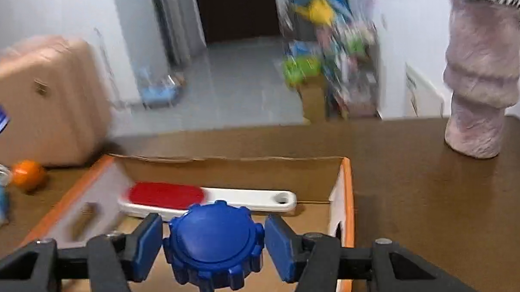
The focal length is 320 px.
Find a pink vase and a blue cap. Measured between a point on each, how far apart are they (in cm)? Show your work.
Pink vase: at (484, 63), depth ~ 29.6 cm
Blue cap: at (214, 245), depth ~ 12.3 cm
Difference in the image plane ~ 38.2 cm
Depth difference = 29.6 - 12.3 = 17.3 cm
Straight-line distance = sqrt(difference in the image plane**2 + depth difference**2) = sqrt(38.2**2 + 17.3**2) = 41.9 cm
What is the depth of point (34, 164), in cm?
54.1
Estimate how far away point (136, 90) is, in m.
2.88
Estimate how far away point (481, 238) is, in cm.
25.7
